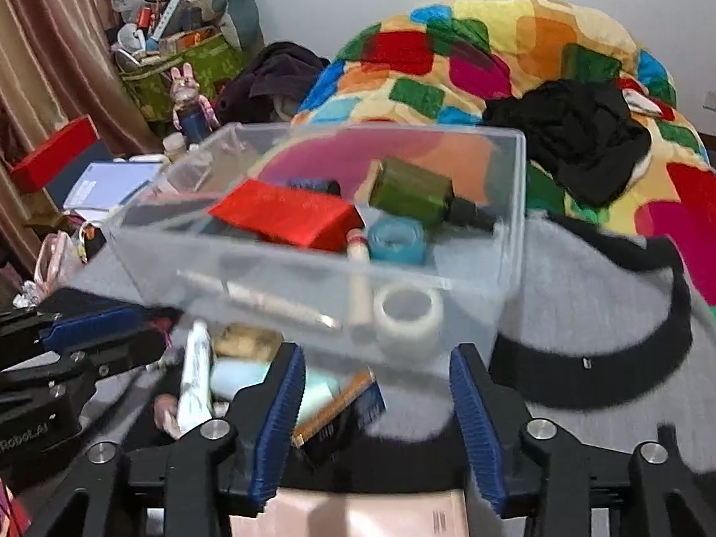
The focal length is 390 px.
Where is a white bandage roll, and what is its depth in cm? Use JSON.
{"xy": [407, 313], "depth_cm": 17.4}
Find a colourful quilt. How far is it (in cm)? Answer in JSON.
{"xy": [432, 64], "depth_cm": 72.8}
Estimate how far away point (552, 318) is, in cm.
21.7
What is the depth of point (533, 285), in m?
0.239
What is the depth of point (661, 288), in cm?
21.1
